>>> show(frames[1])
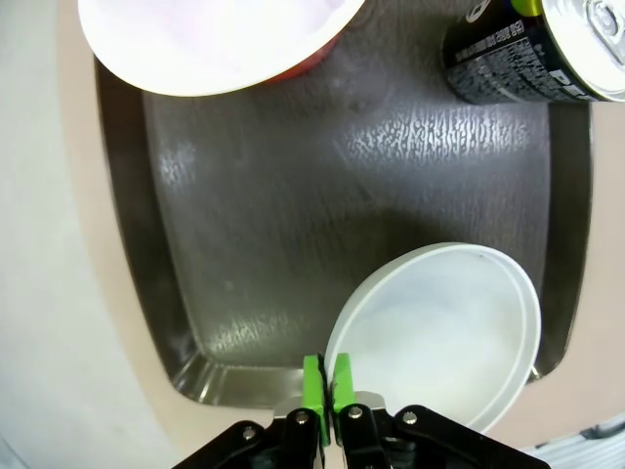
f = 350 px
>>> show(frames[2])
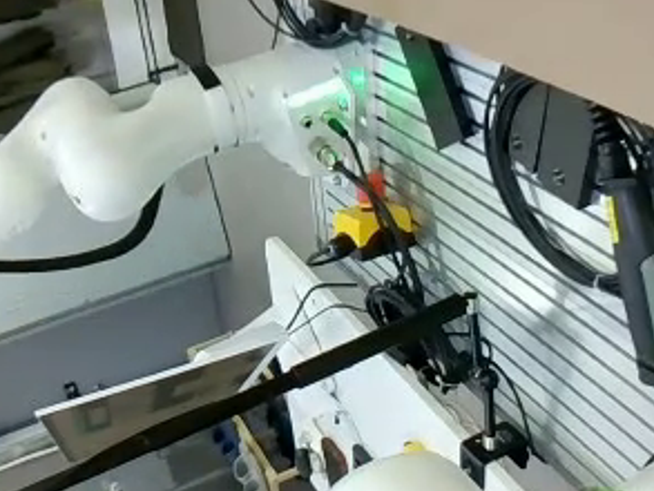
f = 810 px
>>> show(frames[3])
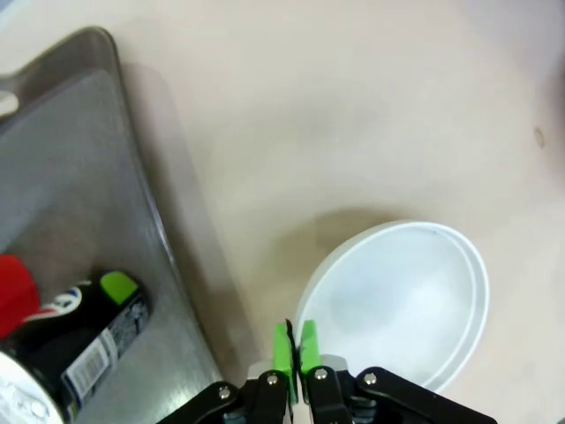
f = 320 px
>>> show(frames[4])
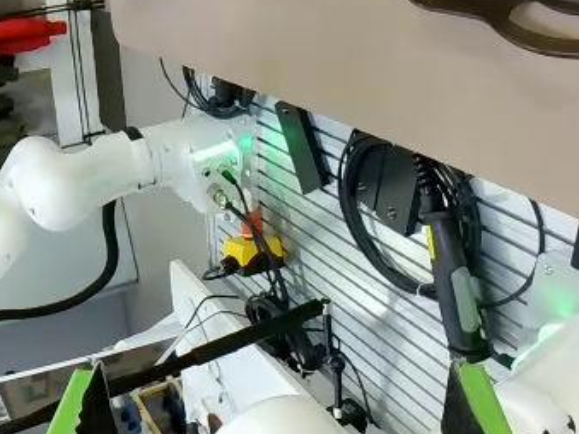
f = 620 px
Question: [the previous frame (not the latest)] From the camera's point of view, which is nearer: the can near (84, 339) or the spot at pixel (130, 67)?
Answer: The can near (84, 339)

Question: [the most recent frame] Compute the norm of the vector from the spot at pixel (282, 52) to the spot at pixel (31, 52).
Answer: 393.2 cm

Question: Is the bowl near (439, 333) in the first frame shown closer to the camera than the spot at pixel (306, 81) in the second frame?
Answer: Yes

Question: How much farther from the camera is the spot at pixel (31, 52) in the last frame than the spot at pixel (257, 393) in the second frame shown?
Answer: 326.4 cm

